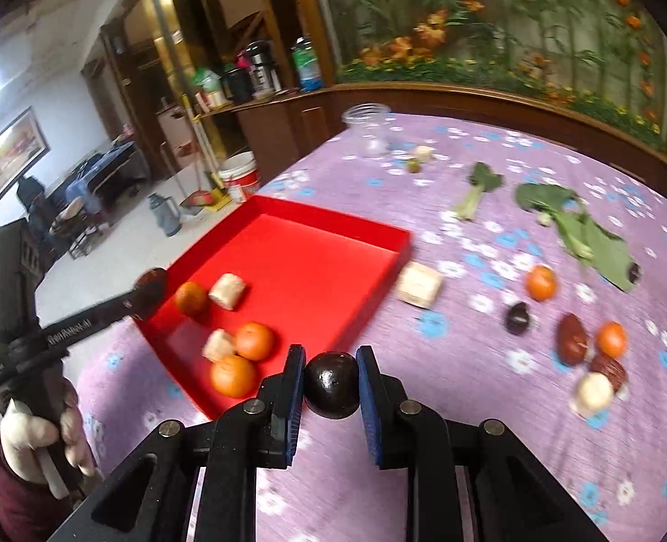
[request] How far away does the spot at pixel column 268, row 509 sit from the point where this was shot?
A) 9.6 inches
B) 5.4 inches
[reply] B
[request] How far away does the spot at pixel column 194, row 94 sit from the point where this was shot?
A) 60.4 inches
B) 30.0 inches
C) 85.7 inches
D) 42.6 inches
[reply] A
[request] How far away does the spot at pixel column 418, row 321 sit from the point where this was shot?
A) 14.8 inches
B) 9.0 inches
[reply] B
[request] How far away does the spot at pixel column 116, row 111 sit from the point where this was shot?
A) 60.8 inches
B) 110.7 inches
[reply] B
[request] How far away does the spot at pixel column 431, row 62 sit from the point where this was shot?
A) 18.4 inches
B) 37.4 inches
[reply] B
[request] How far away does the spot at pixel column 334, row 40 sit from the point where this was shot?
A) 109.2 inches
B) 175.3 inches
C) 42.4 inches
D) 68.0 inches
[reply] C
